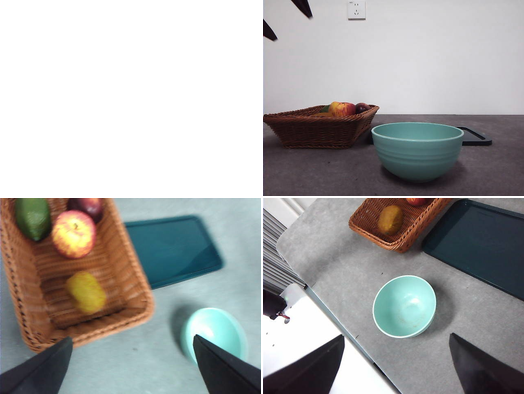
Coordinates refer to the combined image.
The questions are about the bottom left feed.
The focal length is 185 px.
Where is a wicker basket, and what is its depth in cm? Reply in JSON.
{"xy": [134, 294], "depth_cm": 32.5}
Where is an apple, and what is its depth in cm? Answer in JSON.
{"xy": [73, 233], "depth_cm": 28.4}
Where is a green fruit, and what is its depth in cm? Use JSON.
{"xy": [33, 216], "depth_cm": 28.9}
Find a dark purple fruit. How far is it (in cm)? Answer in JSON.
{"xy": [86, 204], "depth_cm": 31.3}
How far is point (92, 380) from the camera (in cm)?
29.9
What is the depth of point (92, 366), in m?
0.305
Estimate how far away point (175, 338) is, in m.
0.367
